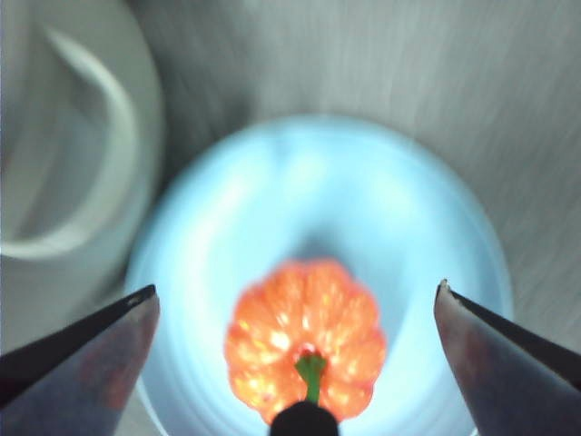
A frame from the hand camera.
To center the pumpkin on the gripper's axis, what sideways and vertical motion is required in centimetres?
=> 0.4 cm right, then 4.5 cm down
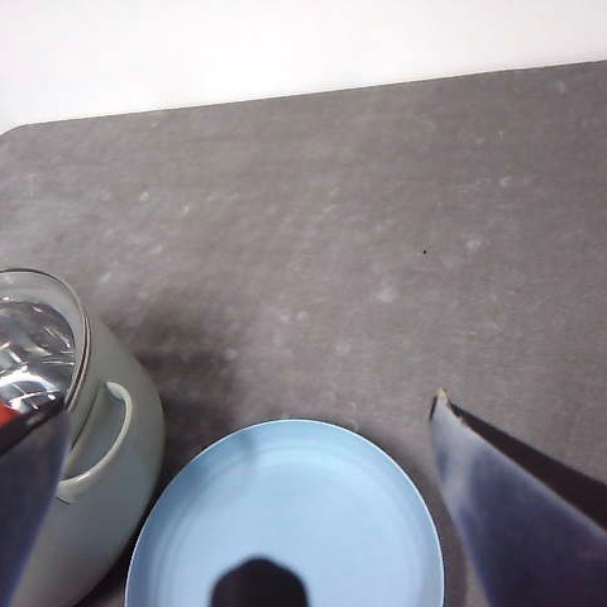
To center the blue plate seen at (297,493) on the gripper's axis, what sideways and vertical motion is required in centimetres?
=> 3.4 cm right, then 19.8 cm down
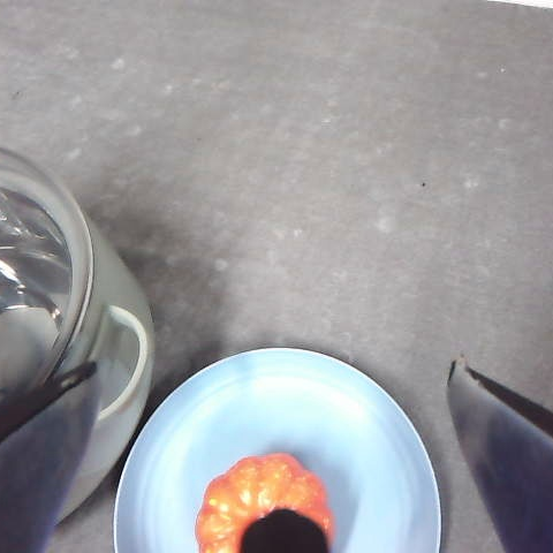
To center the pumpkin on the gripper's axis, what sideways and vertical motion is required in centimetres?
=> 0.6 cm left, then 14.5 cm down
